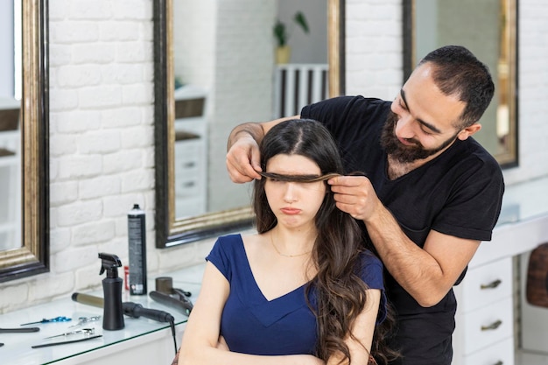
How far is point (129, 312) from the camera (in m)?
2.686
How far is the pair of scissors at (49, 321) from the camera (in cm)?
266.8
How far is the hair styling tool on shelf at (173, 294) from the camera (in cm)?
283.1
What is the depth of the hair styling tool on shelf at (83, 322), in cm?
266.4
